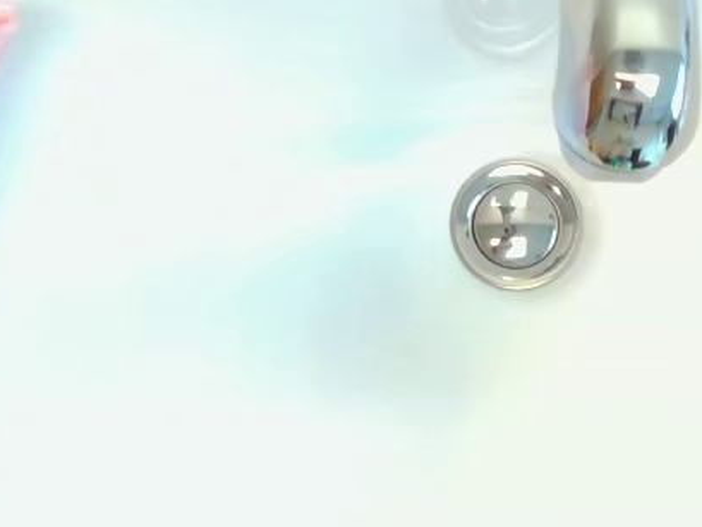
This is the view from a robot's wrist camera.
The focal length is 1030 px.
Q1. Find a drain. Give the pixel, then the depth in m.
A1. (x=519, y=227), 0.38 m

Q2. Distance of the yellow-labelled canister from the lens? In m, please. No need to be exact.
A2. not in this picture

Q3. Tell me if the spot at (x=503, y=302) is nearer to the camera than 0.3 m.
A3. no

